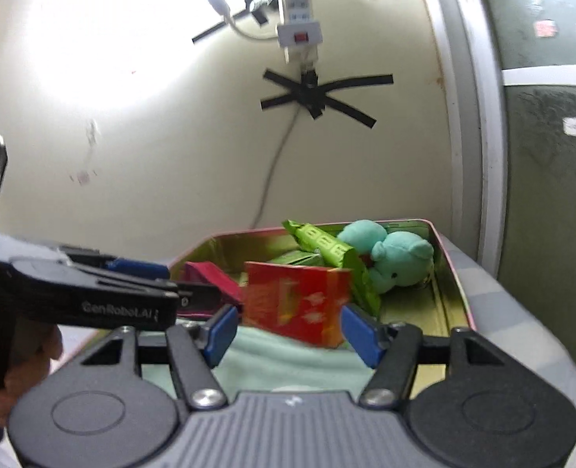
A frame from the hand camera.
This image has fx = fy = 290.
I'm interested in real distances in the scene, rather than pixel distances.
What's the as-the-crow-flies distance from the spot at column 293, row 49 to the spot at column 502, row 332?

Roughly 468 millimeters

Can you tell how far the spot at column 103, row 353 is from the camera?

Roughly 72 millimeters

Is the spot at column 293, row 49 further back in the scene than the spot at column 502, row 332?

Yes

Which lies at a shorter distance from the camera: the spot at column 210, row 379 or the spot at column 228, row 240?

The spot at column 210, row 379

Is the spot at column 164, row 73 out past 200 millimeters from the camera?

Yes

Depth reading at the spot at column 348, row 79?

Roughly 448 millimeters

